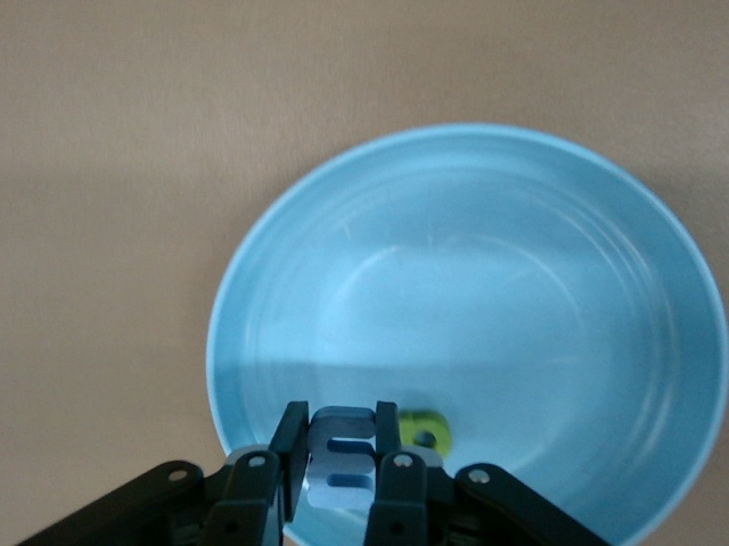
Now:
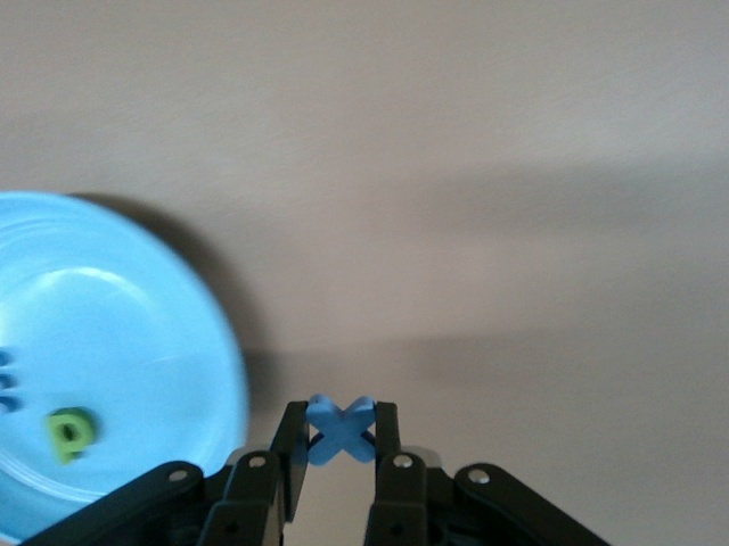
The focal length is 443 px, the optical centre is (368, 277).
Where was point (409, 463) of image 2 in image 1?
on the gripper
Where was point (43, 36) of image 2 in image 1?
out of view
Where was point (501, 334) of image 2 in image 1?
out of view
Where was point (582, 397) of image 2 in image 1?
out of view
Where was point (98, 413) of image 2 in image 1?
[457, 421]
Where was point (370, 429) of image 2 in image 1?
moved
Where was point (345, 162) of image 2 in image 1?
out of view
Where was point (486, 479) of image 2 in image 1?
on the gripper
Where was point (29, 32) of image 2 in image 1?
out of view
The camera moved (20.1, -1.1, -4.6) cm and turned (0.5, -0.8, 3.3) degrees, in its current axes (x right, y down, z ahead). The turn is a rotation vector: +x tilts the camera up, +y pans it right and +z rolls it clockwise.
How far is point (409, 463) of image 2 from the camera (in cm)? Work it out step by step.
Match in image 1: it moves with the camera, so can't triangulate
Depth ≈ 11.7 cm
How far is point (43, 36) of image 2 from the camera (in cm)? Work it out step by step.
Match in image 1: out of view, so can't triangulate
Depth ≈ 21.3 cm
